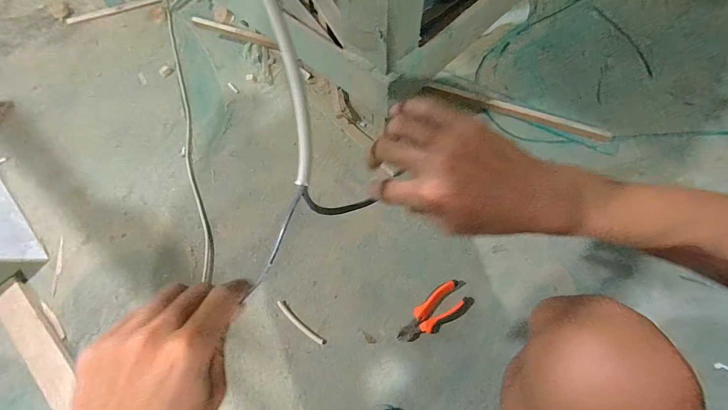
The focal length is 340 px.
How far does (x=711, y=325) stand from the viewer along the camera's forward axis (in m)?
0.597

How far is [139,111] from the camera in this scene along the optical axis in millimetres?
965

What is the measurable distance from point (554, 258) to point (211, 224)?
2.400 feet

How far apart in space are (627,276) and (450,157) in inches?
26.55

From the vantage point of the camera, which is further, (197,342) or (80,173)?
(80,173)

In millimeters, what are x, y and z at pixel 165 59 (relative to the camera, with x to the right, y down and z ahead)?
(-619, -453, 1056)

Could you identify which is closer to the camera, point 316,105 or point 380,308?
point 380,308

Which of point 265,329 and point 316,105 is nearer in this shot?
point 265,329

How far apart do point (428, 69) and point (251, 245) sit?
1.846ft

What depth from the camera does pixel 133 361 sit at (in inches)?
7.52

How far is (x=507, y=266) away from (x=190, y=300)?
25.07 inches

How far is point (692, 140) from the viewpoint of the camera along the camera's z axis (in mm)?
837

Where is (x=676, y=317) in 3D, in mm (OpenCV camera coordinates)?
(597, 215, 648)

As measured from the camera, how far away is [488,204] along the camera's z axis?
24.2cm

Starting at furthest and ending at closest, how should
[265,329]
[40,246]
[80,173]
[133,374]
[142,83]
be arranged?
1. [142,83]
2. [80,173]
3. [40,246]
4. [265,329]
5. [133,374]

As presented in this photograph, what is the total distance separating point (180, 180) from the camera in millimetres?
842

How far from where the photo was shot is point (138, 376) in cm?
18.8

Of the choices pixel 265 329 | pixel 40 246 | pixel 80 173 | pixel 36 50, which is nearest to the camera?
pixel 265 329

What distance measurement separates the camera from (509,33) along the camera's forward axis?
39.06 inches

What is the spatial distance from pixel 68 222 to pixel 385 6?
0.863 m

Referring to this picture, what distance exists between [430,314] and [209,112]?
0.786 m

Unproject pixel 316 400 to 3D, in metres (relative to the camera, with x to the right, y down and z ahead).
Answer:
(-0.086, 0.352, 0.611)

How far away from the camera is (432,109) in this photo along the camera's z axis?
0.262 metres
